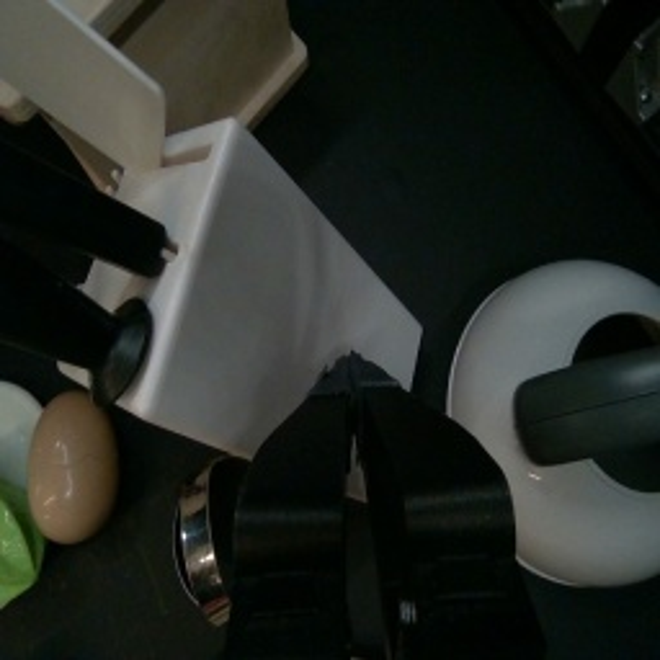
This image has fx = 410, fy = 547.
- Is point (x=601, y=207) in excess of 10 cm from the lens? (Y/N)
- Y
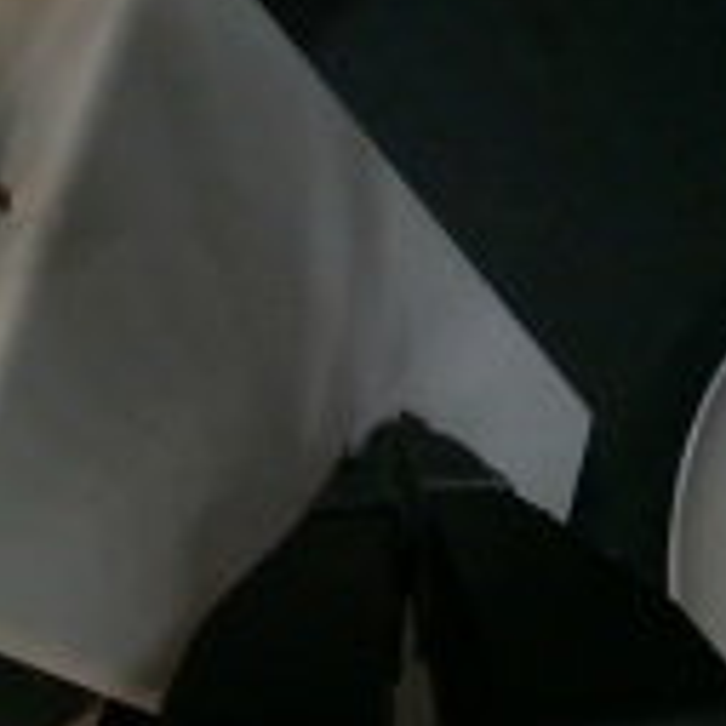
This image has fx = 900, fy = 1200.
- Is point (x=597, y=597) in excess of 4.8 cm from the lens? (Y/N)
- Y
